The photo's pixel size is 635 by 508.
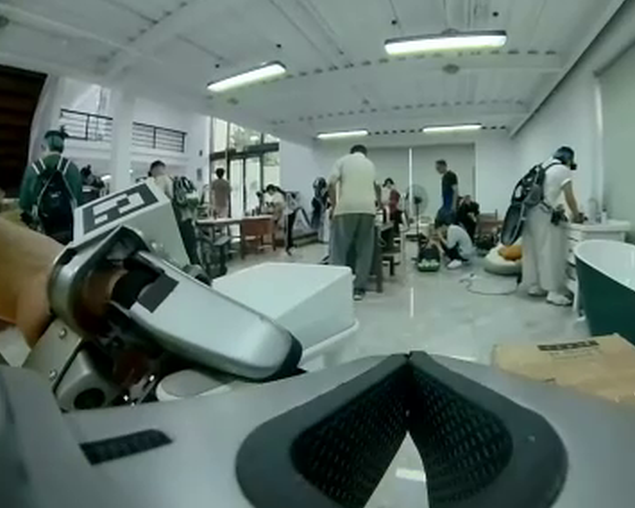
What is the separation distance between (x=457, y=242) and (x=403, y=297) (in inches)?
59.13

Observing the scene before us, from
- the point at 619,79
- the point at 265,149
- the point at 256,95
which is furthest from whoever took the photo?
the point at 265,149

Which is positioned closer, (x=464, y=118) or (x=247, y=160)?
(x=464, y=118)

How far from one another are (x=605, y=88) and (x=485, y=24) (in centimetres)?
151.4

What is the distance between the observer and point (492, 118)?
363.9 cm

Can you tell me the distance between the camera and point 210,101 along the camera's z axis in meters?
4.404

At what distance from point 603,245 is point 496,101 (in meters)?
3.510

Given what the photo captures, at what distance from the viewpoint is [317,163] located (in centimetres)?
484.0

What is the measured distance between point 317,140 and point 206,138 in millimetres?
2452

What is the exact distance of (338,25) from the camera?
227.9 cm

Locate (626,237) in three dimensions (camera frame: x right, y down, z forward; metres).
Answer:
(2.735, -0.070, 1.404)

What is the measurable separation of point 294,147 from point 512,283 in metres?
4.282

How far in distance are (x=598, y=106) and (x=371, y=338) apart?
3328mm

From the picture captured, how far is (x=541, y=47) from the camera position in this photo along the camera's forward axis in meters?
1.816

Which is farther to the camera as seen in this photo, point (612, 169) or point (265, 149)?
point (265, 149)

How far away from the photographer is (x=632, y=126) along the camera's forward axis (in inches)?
45.01

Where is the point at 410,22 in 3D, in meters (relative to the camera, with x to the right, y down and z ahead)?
(0.771, -2.327, 2.030)

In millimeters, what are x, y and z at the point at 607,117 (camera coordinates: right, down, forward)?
(2861, -1394, 1487)

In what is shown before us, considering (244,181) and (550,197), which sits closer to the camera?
(550,197)

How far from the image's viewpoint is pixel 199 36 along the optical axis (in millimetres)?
2544

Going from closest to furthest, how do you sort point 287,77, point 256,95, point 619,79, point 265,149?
point 619,79, point 287,77, point 256,95, point 265,149

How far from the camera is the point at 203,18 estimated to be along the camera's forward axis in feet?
6.416

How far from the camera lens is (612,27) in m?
0.937
